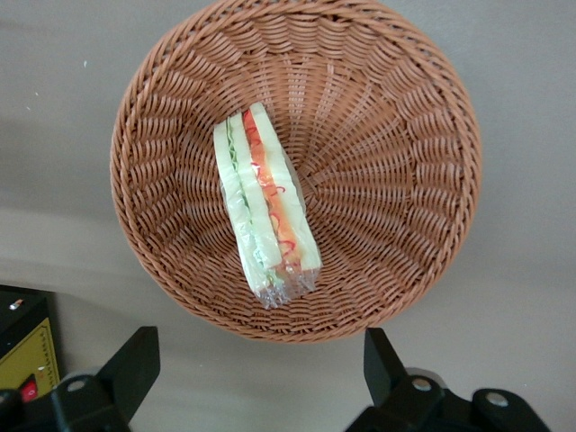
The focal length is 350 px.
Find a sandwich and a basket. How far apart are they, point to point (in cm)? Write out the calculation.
Sandwich: pixel (264, 207), depth ~ 24.1 cm
Basket: pixel (405, 180), depth ~ 31.9 cm
Gap in the image plane ~ 12.6 cm
Depth gap = 31.9 - 24.1 = 7.8 cm
Total distance = sqrt(gap in the image plane**2 + depth gap**2) = sqrt(12.6**2 + 7.8**2) = 14.8 cm
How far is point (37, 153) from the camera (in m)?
0.333
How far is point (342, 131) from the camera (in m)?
0.303
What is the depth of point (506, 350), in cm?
39.1
